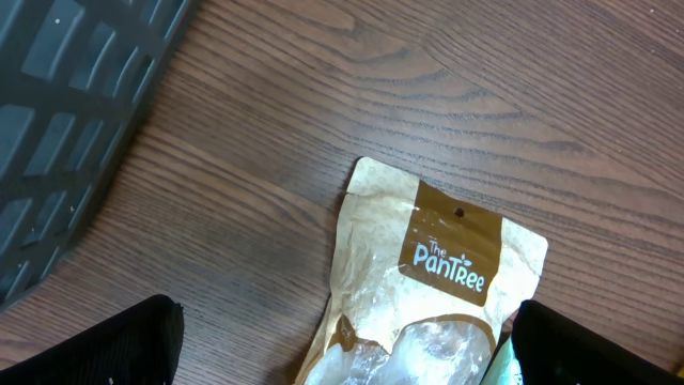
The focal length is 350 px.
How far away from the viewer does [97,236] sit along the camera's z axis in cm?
22.4

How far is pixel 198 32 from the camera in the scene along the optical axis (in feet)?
0.721

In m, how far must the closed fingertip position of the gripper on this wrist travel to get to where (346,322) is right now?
0.124

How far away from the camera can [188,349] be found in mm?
236

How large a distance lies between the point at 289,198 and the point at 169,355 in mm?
146

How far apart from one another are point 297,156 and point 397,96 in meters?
0.078

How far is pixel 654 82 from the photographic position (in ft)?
0.825

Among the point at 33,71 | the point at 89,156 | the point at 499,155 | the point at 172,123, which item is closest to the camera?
the point at 33,71

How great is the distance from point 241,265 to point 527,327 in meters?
0.187

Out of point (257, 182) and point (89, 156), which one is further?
point (257, 182)

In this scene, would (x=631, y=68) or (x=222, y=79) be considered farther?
(x=631, y=68)

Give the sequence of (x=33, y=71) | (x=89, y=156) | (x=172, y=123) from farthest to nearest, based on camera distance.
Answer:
(x=172, y=123) → (x=89, y=156) → (x=33, y=71)

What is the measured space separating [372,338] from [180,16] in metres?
0.214

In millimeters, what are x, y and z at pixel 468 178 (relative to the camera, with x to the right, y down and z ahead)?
(89, -11, 244)

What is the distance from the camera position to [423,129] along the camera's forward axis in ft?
0.782

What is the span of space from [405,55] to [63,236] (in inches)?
9.42

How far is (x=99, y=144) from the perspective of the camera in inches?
7.11

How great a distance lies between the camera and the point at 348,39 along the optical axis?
229mm

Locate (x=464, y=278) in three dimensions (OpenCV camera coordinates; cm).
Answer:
(7.7, 5.4, 21.9)

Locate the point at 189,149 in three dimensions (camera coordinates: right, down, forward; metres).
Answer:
(-0.100, -0.029, 0.225)

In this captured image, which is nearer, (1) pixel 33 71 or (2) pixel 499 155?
(1) pixel 33 71

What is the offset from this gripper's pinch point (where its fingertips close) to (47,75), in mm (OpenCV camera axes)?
(-100, -74, 22)

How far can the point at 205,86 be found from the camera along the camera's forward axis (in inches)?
8.77

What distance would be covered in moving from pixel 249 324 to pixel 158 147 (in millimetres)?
133

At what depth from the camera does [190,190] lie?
0.745 ft

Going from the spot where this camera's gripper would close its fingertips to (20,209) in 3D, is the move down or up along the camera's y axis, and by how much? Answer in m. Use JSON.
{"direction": "up", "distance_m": 0.027}

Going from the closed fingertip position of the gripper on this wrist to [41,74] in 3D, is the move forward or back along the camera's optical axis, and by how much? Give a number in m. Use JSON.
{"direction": "forward", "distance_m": 0.018}
